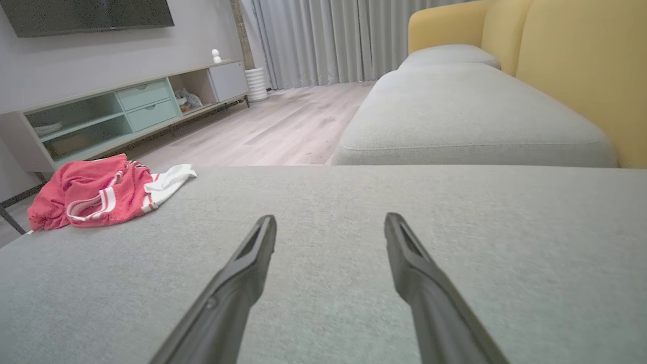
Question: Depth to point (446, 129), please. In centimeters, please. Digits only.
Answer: 57.9

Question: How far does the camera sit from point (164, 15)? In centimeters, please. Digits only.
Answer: 243.7

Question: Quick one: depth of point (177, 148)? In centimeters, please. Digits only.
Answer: 210.0

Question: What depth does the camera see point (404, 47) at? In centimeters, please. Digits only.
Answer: 333.3

